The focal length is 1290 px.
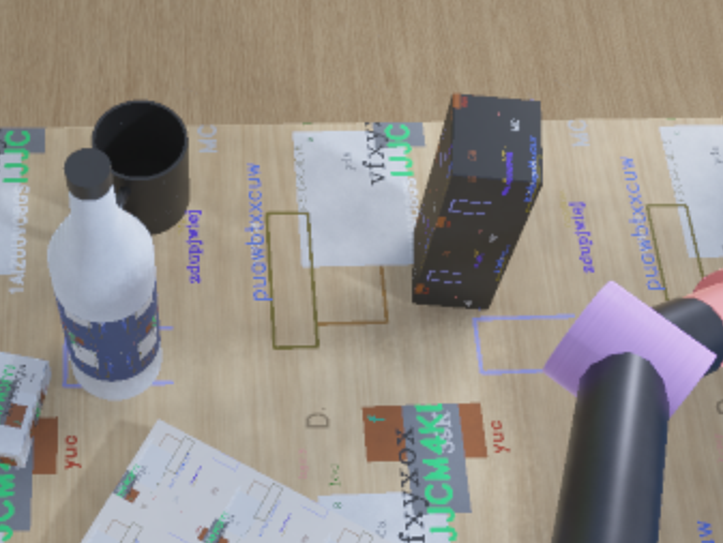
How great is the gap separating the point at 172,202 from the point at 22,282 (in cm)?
14.7

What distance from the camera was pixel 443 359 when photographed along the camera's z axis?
1.11 meters

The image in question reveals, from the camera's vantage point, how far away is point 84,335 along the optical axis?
37.76 inches

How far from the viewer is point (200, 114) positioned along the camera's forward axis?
224.1 cm

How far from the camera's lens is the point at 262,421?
107.1 cm

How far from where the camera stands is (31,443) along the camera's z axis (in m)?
1.04

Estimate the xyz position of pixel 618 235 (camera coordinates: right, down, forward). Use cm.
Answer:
(23.5, -3.3, 119.2)

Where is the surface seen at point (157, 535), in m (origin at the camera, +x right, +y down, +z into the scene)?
(-0.158, 0.204, 0.992)

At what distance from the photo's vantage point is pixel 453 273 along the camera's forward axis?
1.08 m

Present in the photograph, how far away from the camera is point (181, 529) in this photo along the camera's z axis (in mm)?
997

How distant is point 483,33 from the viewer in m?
2.39

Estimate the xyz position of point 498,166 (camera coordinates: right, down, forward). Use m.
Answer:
(0.101, -0.078, 0.957)

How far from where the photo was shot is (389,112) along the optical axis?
2.28 meters
